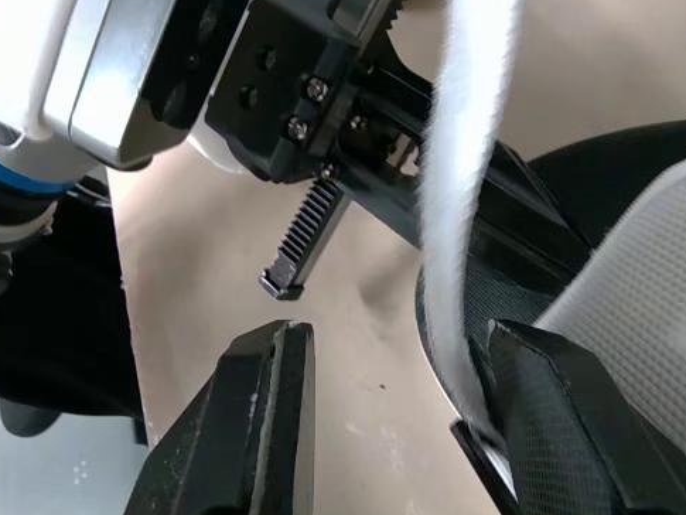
### Please determine whether the point at (292,103) is closer to the camera than the point at (538,435).
no

### So how far away from us is the point at (215,389) in this picture?
The point at (215,389) sits about 0.069 meters away.

### Is the gap between the camera and the point at (351,470) smaller than 0.08 meters?
no

### What is the depth value of the point at (304,272)?
Roughly 0.177 meters from the viewpoint.

### Depth order question: does the point at (26,60) come after the point at (599,474) going away from the camera?
yes

### Find the real distance, not the image one, between the point at (304,272) and the point at (351,470).
The distance is about 0.065 meters.

### For the log: distance between the point at (215,389) and the point at (292,103)?
My estimate is 0.077 meters.

